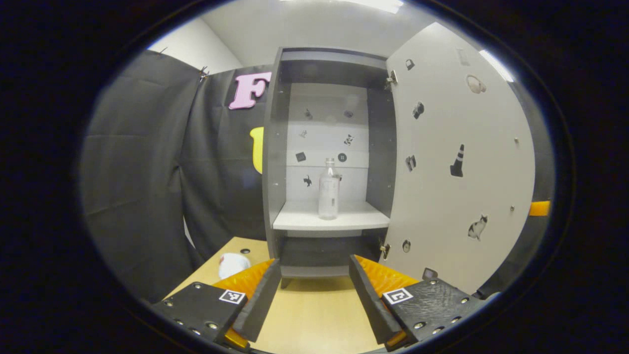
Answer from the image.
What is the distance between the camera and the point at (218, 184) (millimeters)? about 847 millimeters
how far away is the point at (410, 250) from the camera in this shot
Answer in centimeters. about 29.5 centimeters
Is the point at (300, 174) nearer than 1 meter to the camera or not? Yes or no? yes
